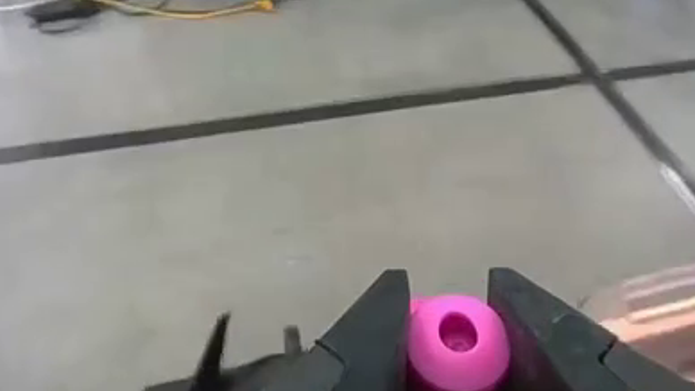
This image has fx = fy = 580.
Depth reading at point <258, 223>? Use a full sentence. Relative to the camera, point <258, 223> sits at a depth of 1.62 m.
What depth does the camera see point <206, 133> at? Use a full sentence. The photo places point <206, 133> at a depth of 1.91 m.
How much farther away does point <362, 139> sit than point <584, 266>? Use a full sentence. The camera's distance to point <362, 139> is greater than its distance to point <584, 266> by 0.39 m.
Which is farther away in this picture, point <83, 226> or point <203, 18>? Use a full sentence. Of point <83, 226> and point <203, 18>, the one sitting further away is point <203, 18>.
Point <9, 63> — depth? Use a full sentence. The camera sees point <9, 63> at a depth of 2.20 m.
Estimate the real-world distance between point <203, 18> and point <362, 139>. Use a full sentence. The 3D distance between point <203, 18> and point <362, 139> comes to 1.00 m.
